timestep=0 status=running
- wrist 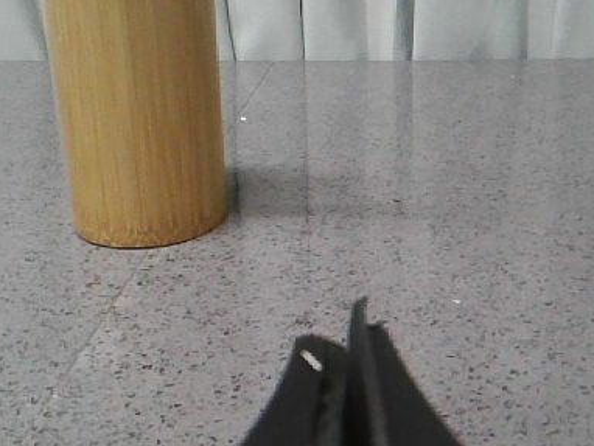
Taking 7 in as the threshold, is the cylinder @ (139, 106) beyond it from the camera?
Yep.
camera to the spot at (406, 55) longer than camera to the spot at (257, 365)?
Yep.
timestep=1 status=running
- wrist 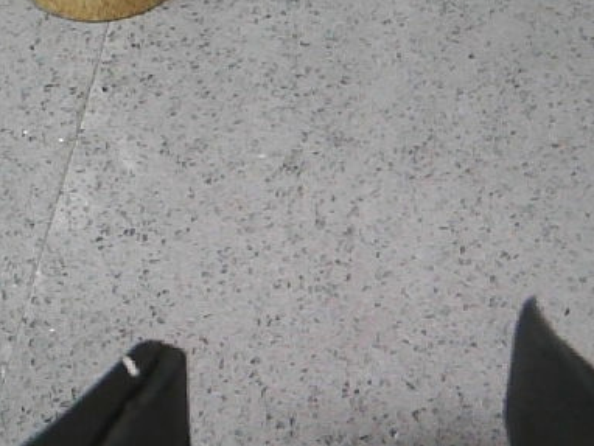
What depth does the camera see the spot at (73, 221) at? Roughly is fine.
11 in.
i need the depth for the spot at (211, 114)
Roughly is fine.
12 in.
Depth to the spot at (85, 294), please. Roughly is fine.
11 in.
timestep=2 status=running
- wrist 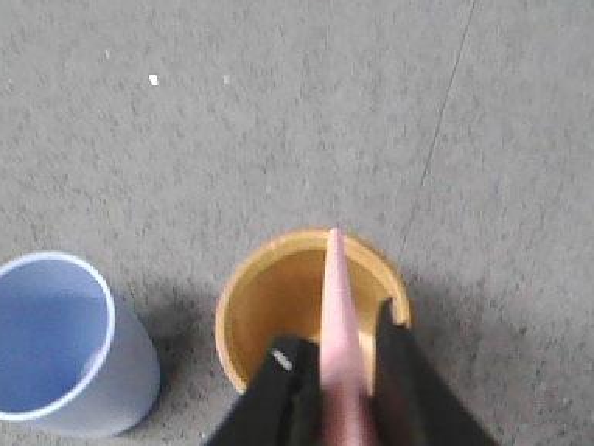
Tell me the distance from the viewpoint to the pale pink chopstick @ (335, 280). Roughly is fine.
6 in.
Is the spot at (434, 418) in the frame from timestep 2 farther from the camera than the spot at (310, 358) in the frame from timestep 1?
Nope.
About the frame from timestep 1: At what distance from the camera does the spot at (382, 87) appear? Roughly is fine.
12 in.
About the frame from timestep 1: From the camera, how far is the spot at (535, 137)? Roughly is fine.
12 in.
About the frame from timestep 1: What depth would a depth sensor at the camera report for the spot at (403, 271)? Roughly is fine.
11 in.
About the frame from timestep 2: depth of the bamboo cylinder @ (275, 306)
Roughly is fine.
15 in.
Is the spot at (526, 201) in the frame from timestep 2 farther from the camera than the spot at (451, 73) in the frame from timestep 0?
Nope.
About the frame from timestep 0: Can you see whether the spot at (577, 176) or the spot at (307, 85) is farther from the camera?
The spot at (307, 85).
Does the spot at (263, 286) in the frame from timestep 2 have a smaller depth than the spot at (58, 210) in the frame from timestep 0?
Yep.
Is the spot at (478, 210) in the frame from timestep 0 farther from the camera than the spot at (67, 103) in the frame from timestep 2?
Nope.
